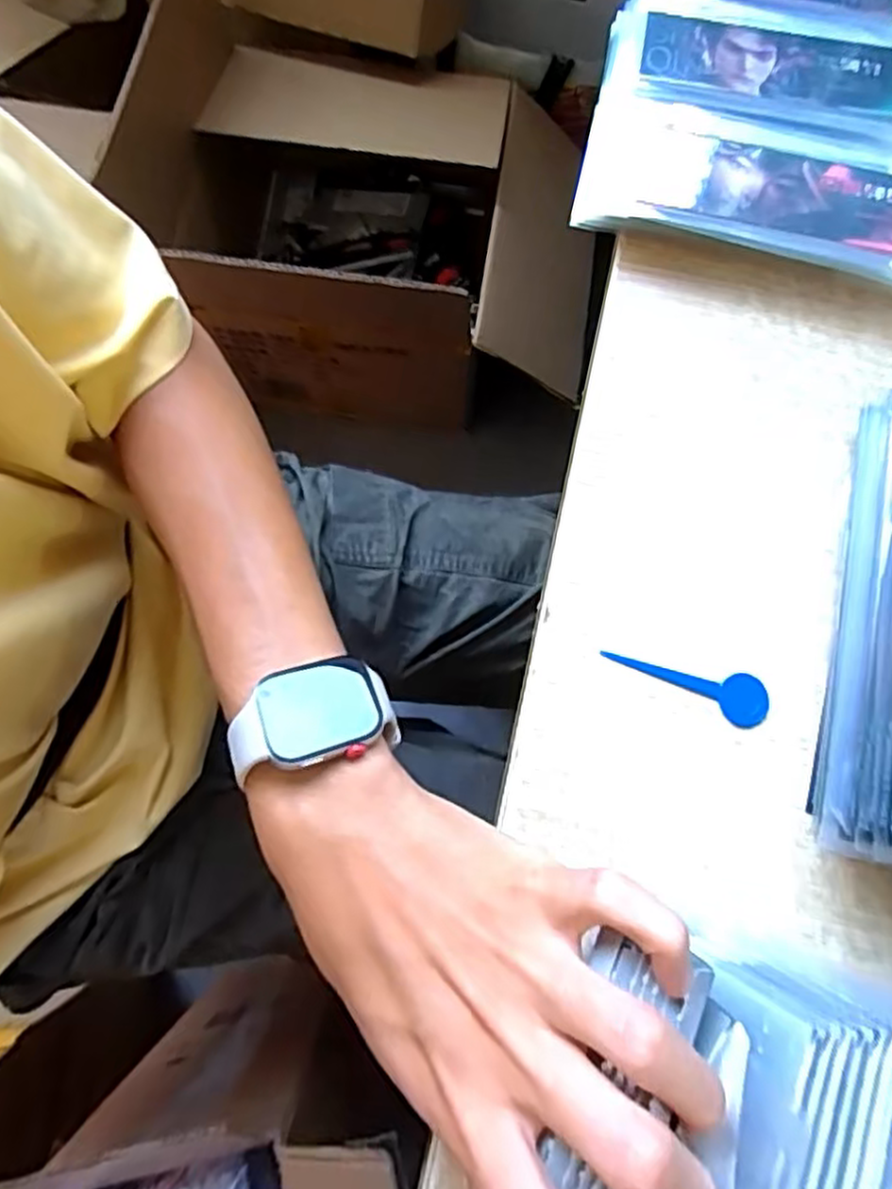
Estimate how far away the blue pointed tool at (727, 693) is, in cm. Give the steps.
Opposite edges: (605, 651), (753, 729)
Real span across the view ≈ 7.4 cm
Span in pixels = √((753 - 605)² + (729 - 651)²) = 167 px
Focal length ≈ 710 px
Distance = focal length × real span / span in pixels = 710 × 7.4 / 167 = 31.5 cm
